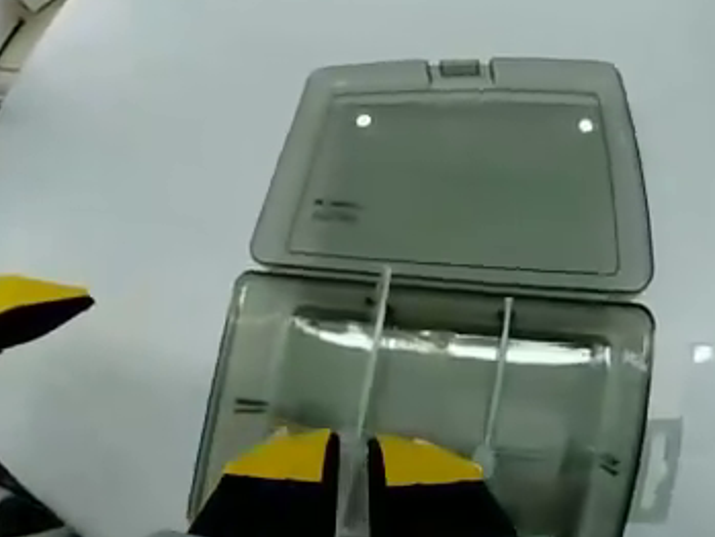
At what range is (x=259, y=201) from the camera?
246 millimetres

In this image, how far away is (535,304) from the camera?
148 mm

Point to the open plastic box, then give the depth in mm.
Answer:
[228, 417], 169 mm

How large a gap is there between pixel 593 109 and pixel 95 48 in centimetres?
53.3

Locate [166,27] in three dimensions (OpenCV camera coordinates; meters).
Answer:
(-0.194, -0.242, 0.360)

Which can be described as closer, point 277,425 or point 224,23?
point 277,425

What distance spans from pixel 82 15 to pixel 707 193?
76.8cm

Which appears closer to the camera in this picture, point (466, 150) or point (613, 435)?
point (613, 435)

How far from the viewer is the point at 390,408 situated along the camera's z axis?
7.33 inches

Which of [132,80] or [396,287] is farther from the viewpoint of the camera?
[132,80]

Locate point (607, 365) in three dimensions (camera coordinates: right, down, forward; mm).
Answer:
(106, 43, 160)

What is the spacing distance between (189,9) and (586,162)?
0.395 metres

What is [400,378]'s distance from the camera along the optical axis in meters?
0.189

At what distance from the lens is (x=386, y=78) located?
210mm

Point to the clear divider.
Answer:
[369,355]

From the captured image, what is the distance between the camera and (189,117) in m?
0.294

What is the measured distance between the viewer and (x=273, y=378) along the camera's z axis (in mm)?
201

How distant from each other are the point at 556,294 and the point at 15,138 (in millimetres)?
617

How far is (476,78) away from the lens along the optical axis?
195 mm
